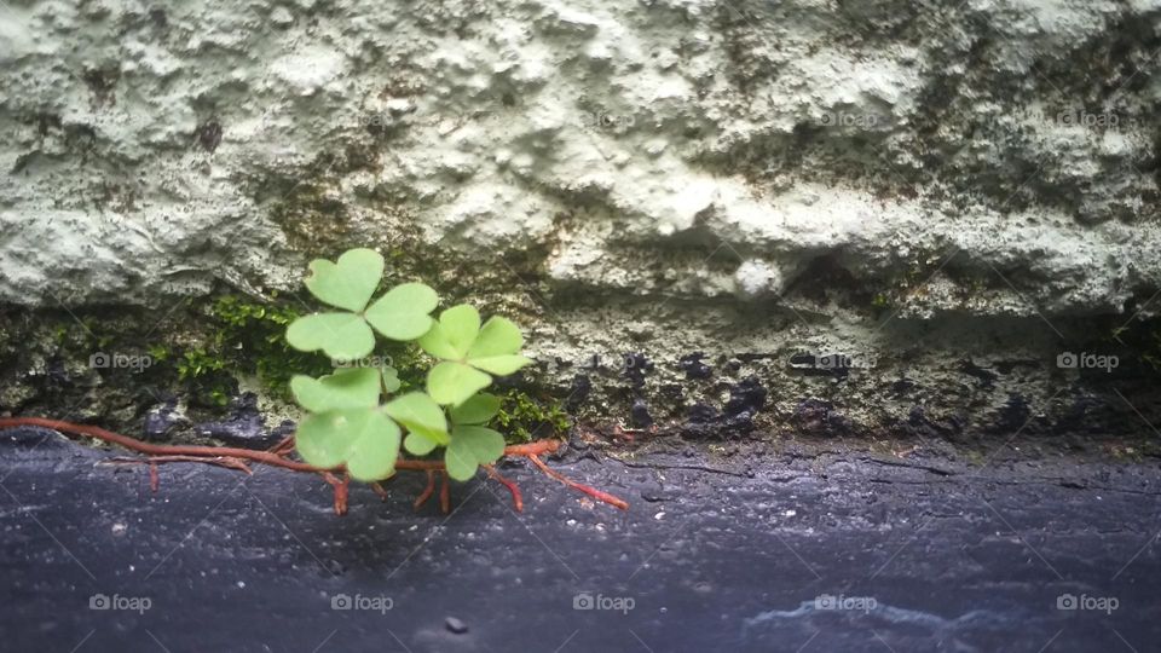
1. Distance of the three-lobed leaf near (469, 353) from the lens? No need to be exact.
137 mm
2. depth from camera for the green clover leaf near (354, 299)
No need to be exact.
136 mm
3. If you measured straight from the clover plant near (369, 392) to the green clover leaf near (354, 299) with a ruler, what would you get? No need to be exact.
11 mm
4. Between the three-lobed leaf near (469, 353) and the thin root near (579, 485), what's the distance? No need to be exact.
21 mm
